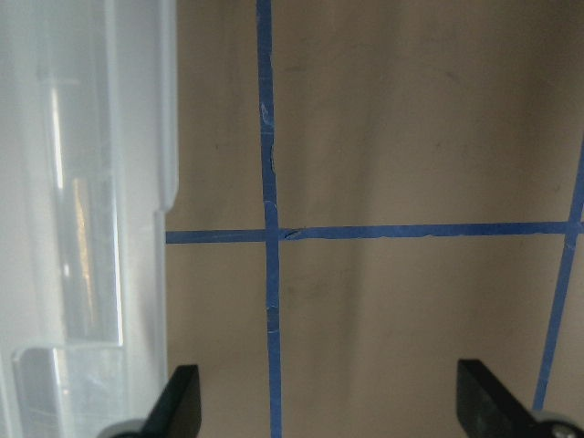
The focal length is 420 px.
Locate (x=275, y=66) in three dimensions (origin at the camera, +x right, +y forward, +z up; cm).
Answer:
(-1.5, 29.0, 10.3)

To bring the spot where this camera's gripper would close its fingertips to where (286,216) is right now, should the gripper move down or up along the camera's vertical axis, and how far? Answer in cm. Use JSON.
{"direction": "up", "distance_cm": 6.0}

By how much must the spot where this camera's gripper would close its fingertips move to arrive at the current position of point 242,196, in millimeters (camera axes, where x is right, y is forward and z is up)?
(-52, 156, 75)

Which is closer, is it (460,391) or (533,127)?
(460,391)

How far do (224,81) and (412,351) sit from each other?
266mm

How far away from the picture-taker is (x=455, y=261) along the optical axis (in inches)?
13.32

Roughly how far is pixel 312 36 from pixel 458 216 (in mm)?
173

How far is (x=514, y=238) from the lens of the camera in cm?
33.5

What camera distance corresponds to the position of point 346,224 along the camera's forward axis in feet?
1.068

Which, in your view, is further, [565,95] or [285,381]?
[285,381]

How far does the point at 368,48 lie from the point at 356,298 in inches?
7.50

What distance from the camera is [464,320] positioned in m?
0.354

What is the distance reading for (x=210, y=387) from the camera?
361mm

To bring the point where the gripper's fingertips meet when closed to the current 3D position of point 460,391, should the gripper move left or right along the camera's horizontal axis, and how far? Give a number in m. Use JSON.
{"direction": "right", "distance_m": 0.045}

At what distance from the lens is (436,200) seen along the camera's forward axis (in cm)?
32.3

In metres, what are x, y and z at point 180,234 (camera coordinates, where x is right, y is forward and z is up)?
(-0.089, 0.321, -0.014)

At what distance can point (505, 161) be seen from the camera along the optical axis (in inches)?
12.47

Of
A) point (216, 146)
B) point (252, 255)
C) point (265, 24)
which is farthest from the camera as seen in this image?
point (252, 255)

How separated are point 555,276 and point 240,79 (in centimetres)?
29.5

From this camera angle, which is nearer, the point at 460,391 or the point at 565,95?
the point at 460,391

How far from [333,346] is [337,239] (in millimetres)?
95

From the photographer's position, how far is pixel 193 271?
33.0 centimetres

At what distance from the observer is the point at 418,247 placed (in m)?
0.334

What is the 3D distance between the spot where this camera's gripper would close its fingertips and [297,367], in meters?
0.212

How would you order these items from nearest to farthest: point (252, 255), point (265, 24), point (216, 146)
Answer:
point (265, 24), point (216, 146), point (252, 255)

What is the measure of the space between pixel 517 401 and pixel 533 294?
269 mm

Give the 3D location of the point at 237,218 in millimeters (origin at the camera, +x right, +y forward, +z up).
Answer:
(-45, 320, -2)
